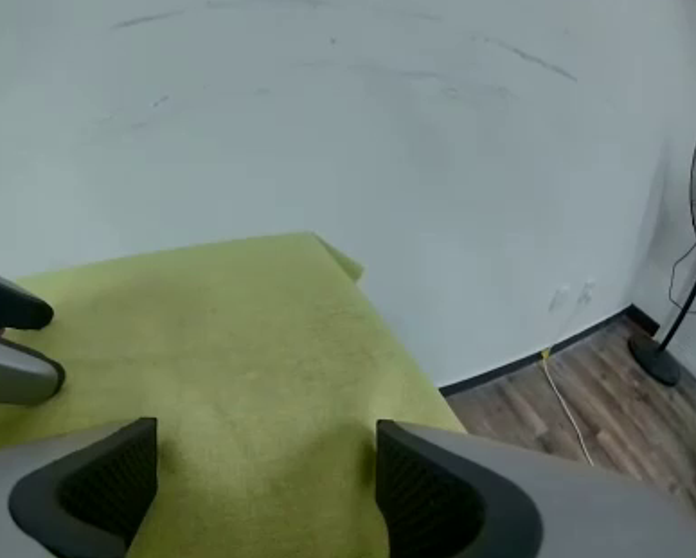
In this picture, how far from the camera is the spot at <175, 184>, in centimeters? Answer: about 36 centimeters
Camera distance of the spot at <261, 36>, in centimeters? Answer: about 31 centimeters
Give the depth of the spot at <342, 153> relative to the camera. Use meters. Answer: about 0.45 meters
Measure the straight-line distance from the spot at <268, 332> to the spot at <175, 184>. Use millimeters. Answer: about 360 millimeters
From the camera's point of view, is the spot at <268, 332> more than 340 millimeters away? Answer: no
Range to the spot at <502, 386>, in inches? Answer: about 42 inches
